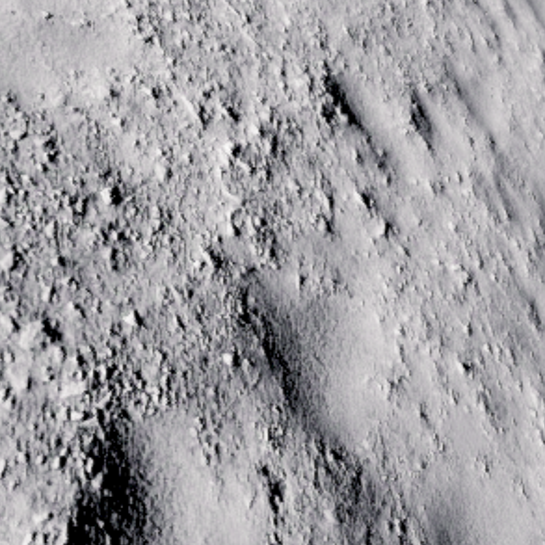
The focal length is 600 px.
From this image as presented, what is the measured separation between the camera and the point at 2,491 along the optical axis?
2017mm

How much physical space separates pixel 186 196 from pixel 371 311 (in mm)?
1333

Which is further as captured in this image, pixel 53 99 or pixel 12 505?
pixel 53 99

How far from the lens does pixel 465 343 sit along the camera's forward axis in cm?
412

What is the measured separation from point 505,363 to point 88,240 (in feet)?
10.3

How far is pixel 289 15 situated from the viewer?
14.7 ft

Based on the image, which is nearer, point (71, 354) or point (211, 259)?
point (71, 354)

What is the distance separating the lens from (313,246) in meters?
3.56

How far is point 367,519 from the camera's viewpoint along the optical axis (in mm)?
2956

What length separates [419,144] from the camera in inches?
193

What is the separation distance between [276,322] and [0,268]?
1362mm

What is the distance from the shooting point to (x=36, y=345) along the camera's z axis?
7.54ft

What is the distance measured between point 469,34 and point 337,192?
13.3 feet

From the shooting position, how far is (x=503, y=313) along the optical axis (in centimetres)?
461

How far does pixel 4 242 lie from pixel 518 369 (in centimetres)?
362

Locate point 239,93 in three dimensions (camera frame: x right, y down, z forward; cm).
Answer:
(-21, -114, 372)

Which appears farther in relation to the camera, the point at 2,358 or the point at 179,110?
the point at 179,110

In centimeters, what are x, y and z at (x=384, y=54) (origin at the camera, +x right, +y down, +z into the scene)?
(100, -195, 520)

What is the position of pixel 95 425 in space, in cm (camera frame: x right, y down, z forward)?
(-67, 57, 231)

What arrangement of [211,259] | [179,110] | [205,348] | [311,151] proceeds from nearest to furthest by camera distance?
[205,348] → [211,259] → [179,110] → [311,151]

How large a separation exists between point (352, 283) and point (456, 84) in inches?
133

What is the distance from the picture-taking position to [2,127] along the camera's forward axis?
2625 mm

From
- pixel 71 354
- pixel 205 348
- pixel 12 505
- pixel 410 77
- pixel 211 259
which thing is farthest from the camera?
pixel 410 77
